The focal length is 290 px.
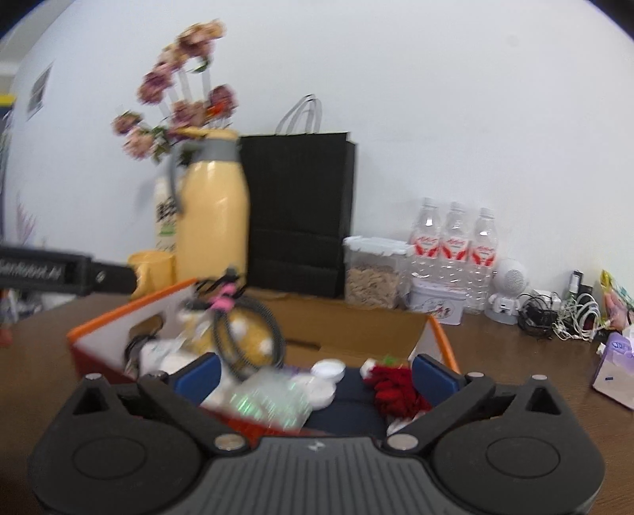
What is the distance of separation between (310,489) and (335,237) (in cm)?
52.4

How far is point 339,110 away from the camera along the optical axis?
1.933ft

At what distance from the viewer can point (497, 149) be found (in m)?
0.514

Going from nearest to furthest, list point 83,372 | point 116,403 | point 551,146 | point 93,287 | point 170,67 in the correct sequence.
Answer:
point 116,403 < point 93,287 < point 83,372 < point 170,67 < point 551,146

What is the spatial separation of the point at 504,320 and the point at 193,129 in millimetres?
712

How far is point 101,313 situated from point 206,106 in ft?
1.456

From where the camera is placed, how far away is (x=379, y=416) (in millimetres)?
216

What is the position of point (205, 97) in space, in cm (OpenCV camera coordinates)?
(-31.3, -52.8, 65.9)

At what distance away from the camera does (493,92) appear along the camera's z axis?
0.475m

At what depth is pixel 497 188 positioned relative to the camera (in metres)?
0.537

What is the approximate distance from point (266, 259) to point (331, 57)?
516 millimetres

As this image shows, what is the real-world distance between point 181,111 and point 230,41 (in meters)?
0.375

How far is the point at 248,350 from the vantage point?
0.273m

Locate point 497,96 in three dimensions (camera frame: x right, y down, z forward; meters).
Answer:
(0.410, -0.433, 0.475)

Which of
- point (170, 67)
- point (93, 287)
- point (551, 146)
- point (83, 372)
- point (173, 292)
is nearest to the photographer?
point (93, 287)

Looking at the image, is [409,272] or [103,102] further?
[103,102]

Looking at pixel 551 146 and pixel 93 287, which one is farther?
pixel 551 146

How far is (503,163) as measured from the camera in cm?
51.7

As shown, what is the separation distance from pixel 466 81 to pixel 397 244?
0.431m

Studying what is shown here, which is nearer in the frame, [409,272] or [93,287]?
[93,287]

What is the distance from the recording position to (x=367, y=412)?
0.220 meters

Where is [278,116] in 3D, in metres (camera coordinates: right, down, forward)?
(-0.095, -0.411, 0.628)

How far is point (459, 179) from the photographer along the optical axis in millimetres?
557
